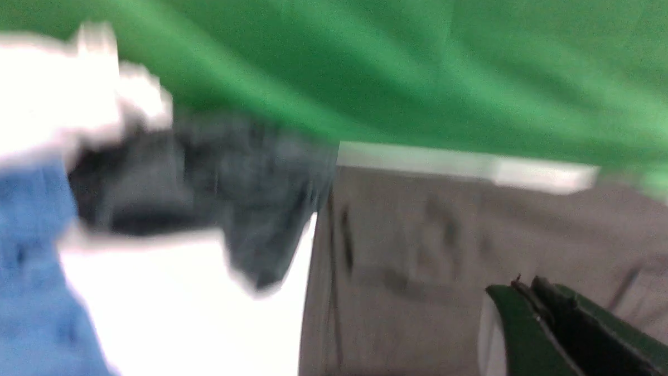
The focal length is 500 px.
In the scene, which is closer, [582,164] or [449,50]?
[449,50]

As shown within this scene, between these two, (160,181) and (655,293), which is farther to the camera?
(655,293)

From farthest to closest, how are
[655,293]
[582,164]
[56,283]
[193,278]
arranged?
[582,164] → [655,293] → [193,278] → [56,283]

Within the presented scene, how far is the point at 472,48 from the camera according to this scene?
0.514 m

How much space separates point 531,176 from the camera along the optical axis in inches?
23.25

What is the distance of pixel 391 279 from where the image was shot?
45.8 cm

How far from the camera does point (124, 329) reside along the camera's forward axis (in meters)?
0.390

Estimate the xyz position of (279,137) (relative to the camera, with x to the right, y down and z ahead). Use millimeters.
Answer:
(-53, -49, 488)

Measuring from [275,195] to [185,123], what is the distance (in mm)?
106

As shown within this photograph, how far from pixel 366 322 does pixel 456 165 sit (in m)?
0.235

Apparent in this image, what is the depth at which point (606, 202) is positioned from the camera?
1.884 feet

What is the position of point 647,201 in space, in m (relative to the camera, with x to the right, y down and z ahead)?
(0.367, 0.016, 0.591)

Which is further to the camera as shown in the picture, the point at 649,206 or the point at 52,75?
the point at 649,206

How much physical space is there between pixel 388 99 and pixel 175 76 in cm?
22.6

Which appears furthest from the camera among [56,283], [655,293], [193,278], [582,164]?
[582,164]

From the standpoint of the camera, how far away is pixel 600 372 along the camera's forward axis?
8.5 cm

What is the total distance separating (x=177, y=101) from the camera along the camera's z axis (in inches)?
19.47

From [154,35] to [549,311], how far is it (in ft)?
1.493

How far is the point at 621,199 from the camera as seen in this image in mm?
583

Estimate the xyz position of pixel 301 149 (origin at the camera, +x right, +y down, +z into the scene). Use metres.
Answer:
(-0.031, -0.038, 0.487)

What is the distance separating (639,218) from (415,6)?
0.351 metres

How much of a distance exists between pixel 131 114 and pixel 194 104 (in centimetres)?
7.2

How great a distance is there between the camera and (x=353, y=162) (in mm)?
554
